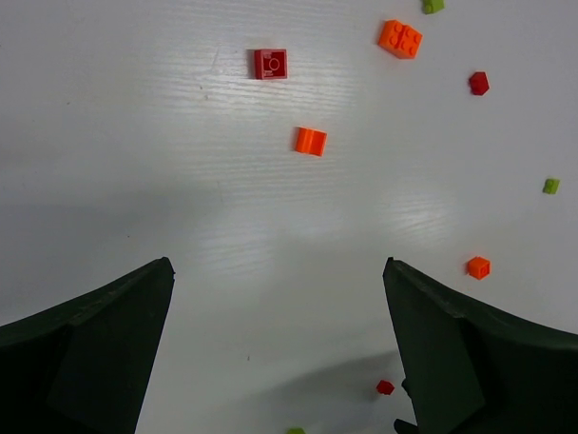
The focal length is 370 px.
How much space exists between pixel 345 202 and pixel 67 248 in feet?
0.593

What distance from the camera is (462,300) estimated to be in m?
0.097

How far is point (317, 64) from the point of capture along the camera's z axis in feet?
0.764

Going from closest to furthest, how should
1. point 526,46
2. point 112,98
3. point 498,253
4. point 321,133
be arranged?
point 112,98, point 321,133, point 526,46, point 498,253

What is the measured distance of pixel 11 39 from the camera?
0.165 meters

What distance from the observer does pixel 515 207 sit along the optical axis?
381mm

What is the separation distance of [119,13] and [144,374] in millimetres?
163

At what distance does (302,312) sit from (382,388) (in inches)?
5.86

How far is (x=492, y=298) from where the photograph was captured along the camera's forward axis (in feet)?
1.368

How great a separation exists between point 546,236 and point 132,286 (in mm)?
469

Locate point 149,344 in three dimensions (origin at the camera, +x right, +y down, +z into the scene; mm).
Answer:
(-47, 43, 126)

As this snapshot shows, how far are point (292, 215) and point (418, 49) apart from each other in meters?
0.148

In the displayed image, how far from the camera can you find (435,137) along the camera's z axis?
29.7cm

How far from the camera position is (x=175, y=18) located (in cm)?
19.0

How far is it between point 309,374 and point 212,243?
6.22 inches

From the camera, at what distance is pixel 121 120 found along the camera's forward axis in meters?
0.194

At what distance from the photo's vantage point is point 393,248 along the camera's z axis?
316 millimetres

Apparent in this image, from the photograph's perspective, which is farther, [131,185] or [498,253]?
[498,253]

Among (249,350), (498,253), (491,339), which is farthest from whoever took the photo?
(498,253)

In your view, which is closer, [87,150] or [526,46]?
[87,150]

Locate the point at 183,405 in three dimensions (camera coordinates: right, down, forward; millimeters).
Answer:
(-77, 137, 269)

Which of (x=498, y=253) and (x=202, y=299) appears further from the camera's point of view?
(x=498, y=253)

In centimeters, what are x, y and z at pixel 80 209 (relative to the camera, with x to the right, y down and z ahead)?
(-11.1, -0.4, 19.8)
